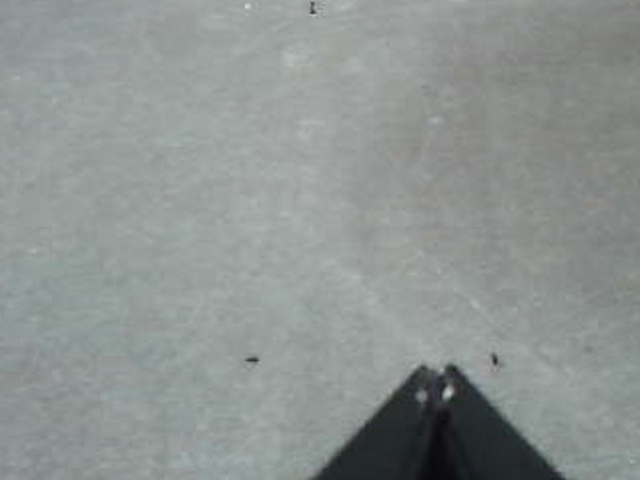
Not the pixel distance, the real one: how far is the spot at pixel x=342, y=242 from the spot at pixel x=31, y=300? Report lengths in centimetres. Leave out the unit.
10
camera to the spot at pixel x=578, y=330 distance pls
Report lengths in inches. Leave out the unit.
11
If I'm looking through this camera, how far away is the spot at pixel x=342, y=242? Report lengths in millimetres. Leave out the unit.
317
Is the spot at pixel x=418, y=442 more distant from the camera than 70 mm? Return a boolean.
true
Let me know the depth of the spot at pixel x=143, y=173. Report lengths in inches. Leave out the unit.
14
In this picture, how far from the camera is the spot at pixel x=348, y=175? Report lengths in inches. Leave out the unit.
14
